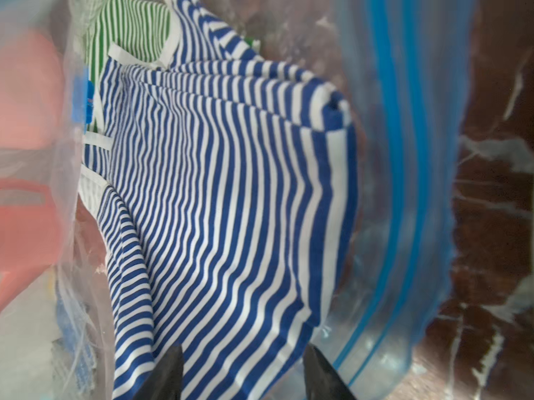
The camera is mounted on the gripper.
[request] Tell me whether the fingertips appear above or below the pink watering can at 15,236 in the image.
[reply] Below
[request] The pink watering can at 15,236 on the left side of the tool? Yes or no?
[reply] Yes
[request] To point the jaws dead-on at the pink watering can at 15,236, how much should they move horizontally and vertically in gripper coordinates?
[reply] Left: 0.320 m and down: 0.089 m
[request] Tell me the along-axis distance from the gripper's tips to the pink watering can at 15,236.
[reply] Roughly 0.233 m
